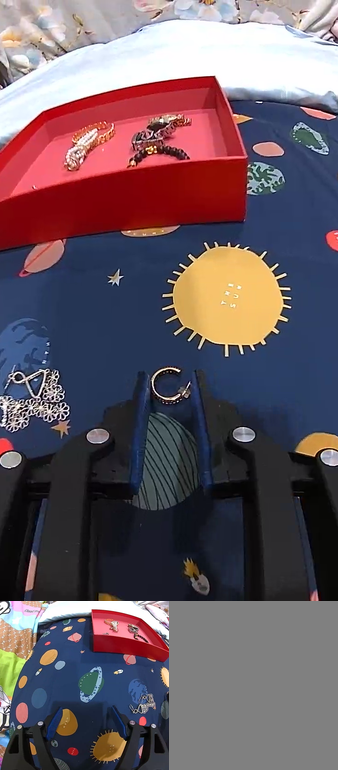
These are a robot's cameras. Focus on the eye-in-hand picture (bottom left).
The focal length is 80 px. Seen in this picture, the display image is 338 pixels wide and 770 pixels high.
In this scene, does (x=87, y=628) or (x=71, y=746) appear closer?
(x=71, y=746)

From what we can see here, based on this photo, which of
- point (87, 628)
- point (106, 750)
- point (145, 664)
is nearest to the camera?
point (106, 750)

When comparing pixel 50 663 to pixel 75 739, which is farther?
pixel 50 663

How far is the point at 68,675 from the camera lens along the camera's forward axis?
15.7 cm

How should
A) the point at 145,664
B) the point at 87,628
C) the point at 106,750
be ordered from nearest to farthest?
the point at 106,750 → the point at 145,664 → the point at 87,628

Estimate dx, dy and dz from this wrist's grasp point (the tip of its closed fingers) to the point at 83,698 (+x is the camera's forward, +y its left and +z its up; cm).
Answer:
(0.7, 0.4, 1.2)

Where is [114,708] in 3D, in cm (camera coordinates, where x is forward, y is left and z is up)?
(10.5, -4.2, -3.2)

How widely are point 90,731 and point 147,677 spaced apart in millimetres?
167

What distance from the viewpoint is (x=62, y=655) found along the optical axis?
0.180 m

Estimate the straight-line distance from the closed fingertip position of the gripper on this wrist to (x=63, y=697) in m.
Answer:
0.044

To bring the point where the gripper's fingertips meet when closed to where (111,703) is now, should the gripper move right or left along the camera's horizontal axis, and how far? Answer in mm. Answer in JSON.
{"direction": "right", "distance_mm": 44}

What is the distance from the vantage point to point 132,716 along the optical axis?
119 millimetres

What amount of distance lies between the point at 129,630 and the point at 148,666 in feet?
0.548

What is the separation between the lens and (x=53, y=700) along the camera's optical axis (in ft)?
0.459

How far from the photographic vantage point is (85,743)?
108 millimetres

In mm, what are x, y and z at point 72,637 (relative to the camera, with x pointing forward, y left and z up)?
(206, 37, 142)

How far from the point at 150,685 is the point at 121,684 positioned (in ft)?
0.255

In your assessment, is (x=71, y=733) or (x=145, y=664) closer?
(x=71, y=733)

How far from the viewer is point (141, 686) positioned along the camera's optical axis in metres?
0.138

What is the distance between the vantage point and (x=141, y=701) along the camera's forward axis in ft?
0.415

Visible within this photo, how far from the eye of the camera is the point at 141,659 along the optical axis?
16.1cm

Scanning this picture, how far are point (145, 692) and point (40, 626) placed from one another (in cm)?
50.5

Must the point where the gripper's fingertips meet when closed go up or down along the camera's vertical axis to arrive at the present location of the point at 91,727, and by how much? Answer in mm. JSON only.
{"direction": "down", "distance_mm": 34}

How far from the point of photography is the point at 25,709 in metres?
0.135

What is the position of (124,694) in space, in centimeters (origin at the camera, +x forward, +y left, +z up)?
(13.5, -7.5, -1.6)

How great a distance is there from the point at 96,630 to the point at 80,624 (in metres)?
0.084

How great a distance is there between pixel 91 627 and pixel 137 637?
0.171 m
